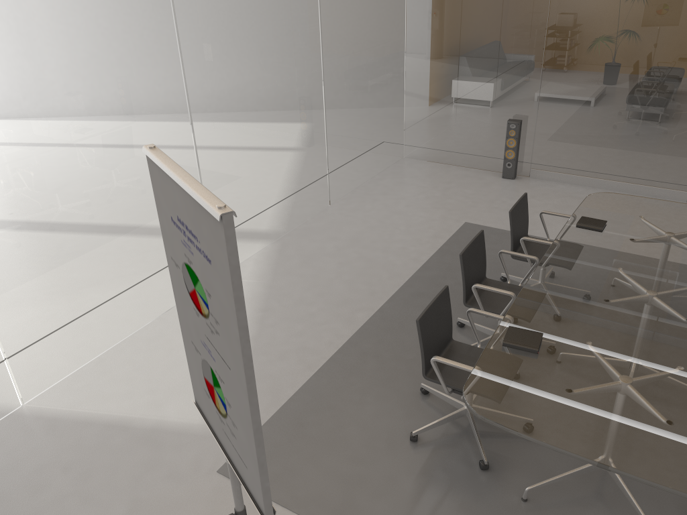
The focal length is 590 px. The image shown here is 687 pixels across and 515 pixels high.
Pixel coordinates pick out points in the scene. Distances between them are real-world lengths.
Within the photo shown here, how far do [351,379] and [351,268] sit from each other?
5.10 feet

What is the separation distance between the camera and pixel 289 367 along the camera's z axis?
165 inches

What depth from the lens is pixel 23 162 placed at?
11.7 feet

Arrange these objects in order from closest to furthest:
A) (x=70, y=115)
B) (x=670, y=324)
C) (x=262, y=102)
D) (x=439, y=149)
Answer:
(x=670, y=324)
(x=70, y=115)
(x=262, y=102)
(x=439, y=149)

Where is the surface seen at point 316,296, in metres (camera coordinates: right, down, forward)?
(-0.23, 0.33, 5.02)

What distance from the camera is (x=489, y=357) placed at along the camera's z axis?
3054 millimetres

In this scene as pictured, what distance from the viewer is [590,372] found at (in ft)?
9.59

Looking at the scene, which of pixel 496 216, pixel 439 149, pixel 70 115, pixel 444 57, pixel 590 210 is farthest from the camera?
pixel 439 149

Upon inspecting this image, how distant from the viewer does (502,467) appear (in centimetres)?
333

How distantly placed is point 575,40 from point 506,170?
5.27ft

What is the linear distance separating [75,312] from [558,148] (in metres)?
5.45

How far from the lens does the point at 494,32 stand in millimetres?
6782

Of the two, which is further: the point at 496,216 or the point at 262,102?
the point at 496,216

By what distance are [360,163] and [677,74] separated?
3431mm

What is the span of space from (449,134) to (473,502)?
535 cm

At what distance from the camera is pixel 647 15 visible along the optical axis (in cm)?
593

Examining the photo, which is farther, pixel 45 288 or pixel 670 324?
pixel 45 288

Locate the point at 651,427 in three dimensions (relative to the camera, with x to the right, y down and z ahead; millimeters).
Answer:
(1340, 740, 2587)

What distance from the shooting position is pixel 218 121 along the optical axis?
491cm

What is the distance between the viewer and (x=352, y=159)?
6.94 m

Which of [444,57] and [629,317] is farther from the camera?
[444,57]

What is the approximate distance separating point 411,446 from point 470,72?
5046 mm

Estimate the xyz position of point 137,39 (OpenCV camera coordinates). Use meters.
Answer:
(-1.41, -1.49, 4.07)
